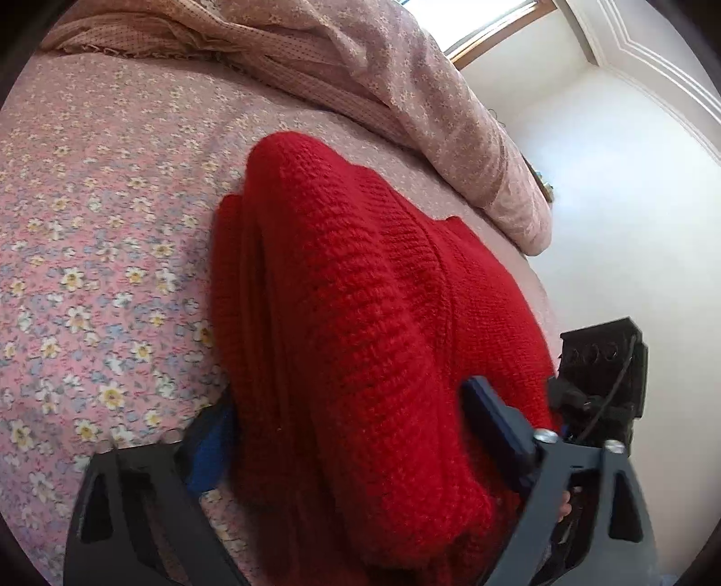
Checking: how far is the rumpled quilt near (360, 67) from my camera right now? [cm]
22.9cm
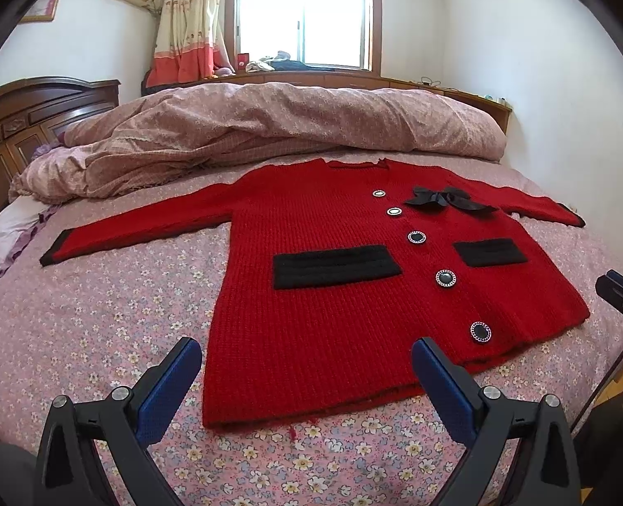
Checking: how far is the red cardigan near (340, 303) from my camera right now? [cm]
19.8cm
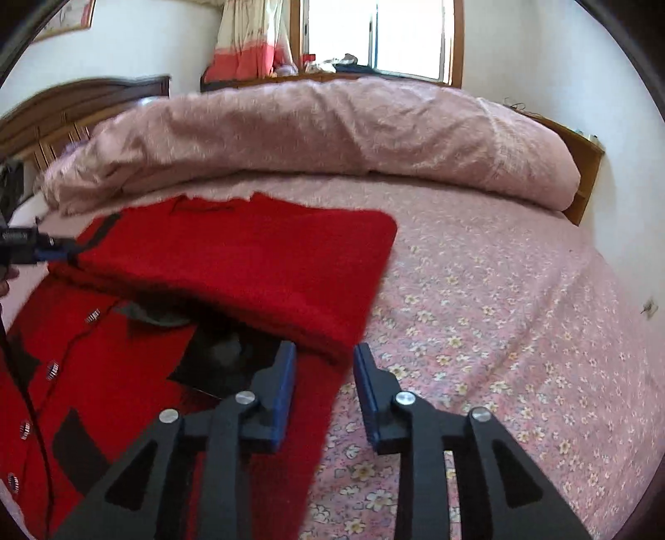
Checking: how far is the cardigan near (249, 258) from my camera right now? [cm]
19.1cm
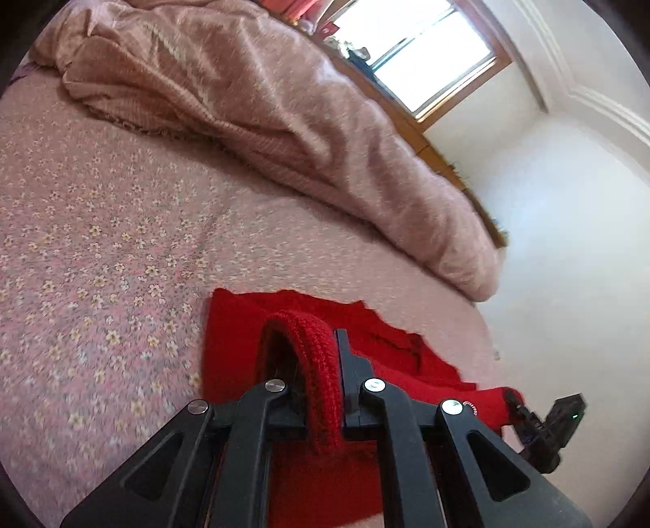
Checking: how far is the rolled quilt near (284, 122) from my camera right now? [cm]
26.2cm
